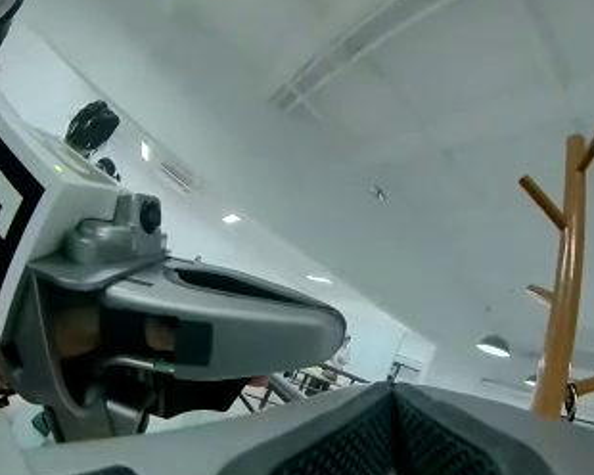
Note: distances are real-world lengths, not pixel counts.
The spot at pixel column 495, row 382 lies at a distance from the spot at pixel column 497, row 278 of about 3.76 m.
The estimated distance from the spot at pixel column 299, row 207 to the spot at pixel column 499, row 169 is 2.74 m.
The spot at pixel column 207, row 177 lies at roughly 4.34 m from the camera.
